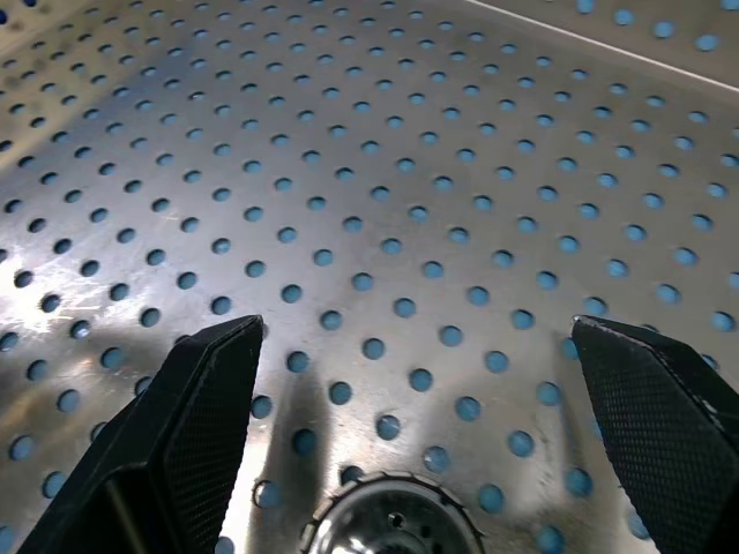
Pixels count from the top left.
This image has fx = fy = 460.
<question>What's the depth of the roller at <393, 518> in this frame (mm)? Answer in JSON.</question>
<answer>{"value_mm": 102}</answer>
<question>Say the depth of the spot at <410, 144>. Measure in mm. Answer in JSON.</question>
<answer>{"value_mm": 158}</answer>
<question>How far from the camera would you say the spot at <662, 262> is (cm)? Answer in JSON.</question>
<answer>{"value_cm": 13.2}</answer>
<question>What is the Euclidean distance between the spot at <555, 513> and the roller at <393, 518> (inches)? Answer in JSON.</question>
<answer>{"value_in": 1.5}</answer>
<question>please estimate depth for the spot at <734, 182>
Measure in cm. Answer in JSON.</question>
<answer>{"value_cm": 14.4}</answer>
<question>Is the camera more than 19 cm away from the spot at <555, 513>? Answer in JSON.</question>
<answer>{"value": false}</answer>
